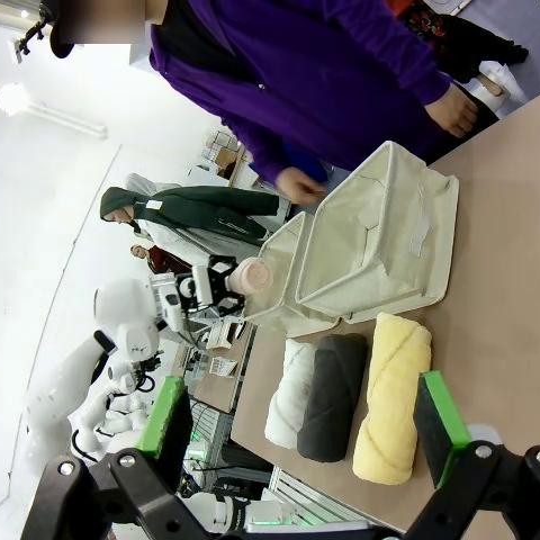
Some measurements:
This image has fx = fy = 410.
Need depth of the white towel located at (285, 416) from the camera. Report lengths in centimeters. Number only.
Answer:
74.3
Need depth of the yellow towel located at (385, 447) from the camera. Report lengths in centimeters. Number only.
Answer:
46.5
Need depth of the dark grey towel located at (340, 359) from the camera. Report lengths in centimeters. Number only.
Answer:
65.3
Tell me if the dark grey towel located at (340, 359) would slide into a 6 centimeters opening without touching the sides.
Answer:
No.
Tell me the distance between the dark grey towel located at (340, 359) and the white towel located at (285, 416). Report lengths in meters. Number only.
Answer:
0.185
